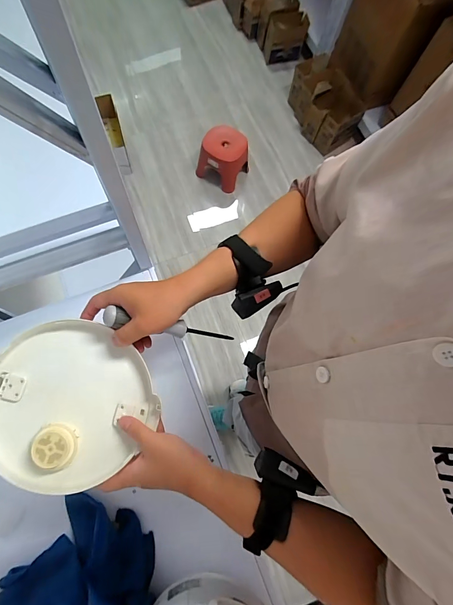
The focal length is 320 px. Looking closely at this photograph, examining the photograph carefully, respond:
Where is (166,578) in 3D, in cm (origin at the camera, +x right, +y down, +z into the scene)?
(-9.3, 42.3, 44.9)

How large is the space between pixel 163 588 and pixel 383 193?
22.94 inches

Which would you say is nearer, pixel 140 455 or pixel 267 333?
pixel 140 455

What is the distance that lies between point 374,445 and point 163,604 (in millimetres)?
383

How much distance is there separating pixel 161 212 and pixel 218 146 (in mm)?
429

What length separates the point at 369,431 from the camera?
0.806 feet

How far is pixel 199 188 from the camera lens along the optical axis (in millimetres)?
1978

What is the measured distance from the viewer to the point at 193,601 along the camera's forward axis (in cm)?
37.5

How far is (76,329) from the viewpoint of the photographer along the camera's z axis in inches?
16.14

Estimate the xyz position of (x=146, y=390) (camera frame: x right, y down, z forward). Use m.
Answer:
(-0.108, 0.119, 0.411)

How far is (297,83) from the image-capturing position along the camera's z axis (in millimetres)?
1835

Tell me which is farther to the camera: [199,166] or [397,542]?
[199,166]

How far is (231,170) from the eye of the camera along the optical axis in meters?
1.697

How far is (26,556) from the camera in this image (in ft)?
1.445

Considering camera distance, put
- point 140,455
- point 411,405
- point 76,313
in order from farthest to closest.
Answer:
point 76,313, point 140,455, point 411,405

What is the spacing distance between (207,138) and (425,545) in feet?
5.825

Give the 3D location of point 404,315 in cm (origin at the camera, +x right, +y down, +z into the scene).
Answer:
(11.8, 1.0, 22.7)

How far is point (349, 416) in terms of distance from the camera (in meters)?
0.268

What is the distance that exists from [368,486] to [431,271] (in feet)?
0.545

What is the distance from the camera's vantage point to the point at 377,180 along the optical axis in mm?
283

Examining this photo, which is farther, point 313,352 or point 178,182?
point 178,182

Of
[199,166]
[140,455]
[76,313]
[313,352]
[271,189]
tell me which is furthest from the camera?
[271,189]

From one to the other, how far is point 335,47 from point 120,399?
6.877 feet
